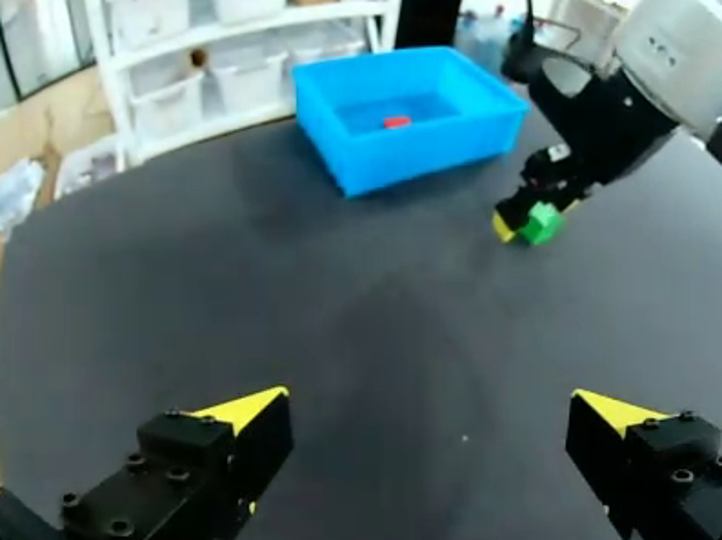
which of the spot at <521, 102> and the spot at <551, 439> does the camera see from farther away
The spot at <521, 102>
Give me the depth of the spot at <539, 0>. Give it in cm.
Approx. 190.0 centimeters
the depth at the spot at <275, 266>? Give it in cm.
Approx. 32.3 centimeters
For my depth test, please say which of the spot at <533, 435> and the spot at <566, 226> is the farther object.
The spot at <566, 226>
Check: the spot at <479, 175> nearer than 70 centimeters to camera?
Yep
How far apart, point to point, are the spot at <539, 0> and the spot at <521, 102>? Give it in cm.
Approx. 241.5 centimeters
Estimate how far the spot at <275, 266> lies from the spot at <479, 175> in the physical scene. Give it in cm.
Approx. 24.3 centimeters
